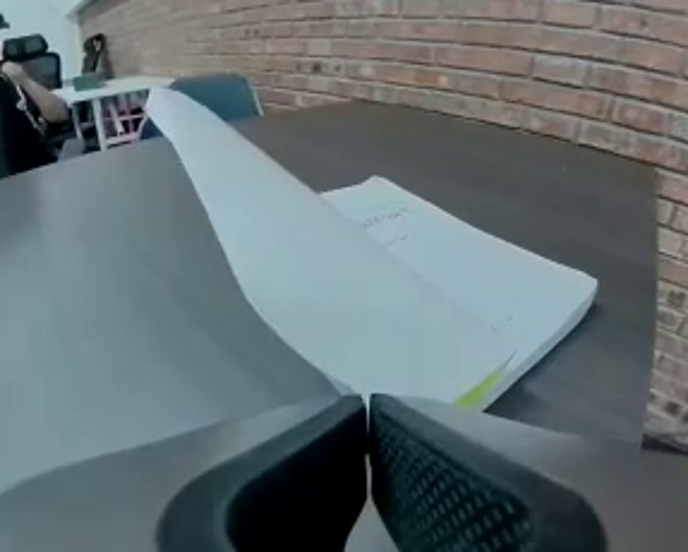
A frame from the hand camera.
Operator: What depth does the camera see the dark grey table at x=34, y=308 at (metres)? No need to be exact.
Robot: 0.25 m
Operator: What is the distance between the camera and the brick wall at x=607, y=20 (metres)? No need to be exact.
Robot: 0.51 m
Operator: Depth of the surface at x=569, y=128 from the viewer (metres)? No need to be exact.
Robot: 0.68 m
